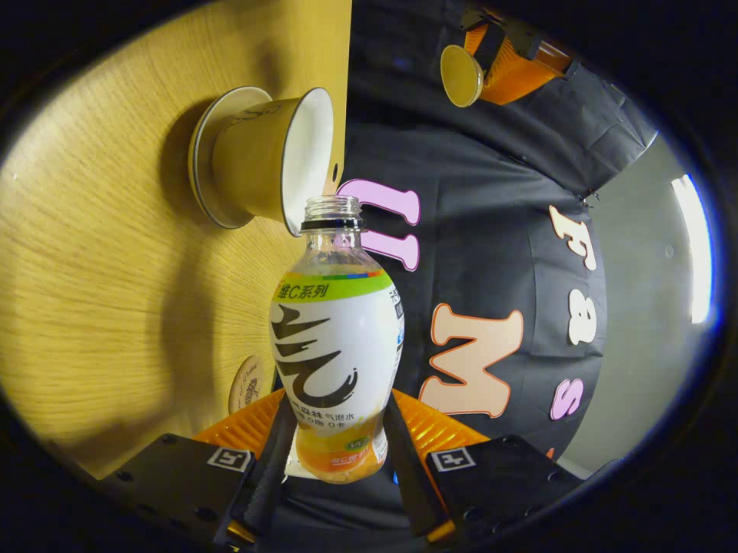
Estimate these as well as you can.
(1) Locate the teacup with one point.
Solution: (269, 177)
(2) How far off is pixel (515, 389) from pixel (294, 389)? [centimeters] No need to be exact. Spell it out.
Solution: Eighty-two centimetres
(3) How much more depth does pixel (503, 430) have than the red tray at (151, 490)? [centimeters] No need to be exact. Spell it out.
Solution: Not in frame
